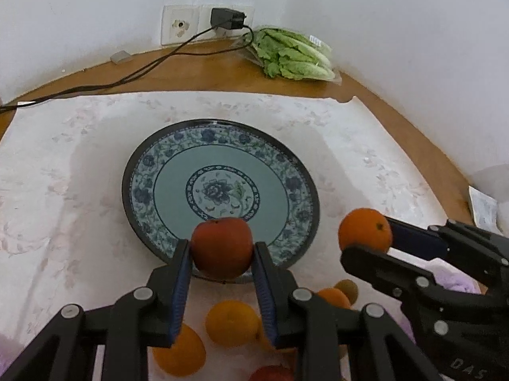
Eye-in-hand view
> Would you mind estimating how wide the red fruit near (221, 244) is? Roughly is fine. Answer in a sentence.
The span of the red fruit near (221, 244) from edge to edge is 28 millimeters.
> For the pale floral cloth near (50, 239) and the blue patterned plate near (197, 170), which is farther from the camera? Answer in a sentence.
Between the pale floral cloth near (50, 239) and the blue patterned plate near (197, 170), the object deeper in the scene is the blue patterned plate.
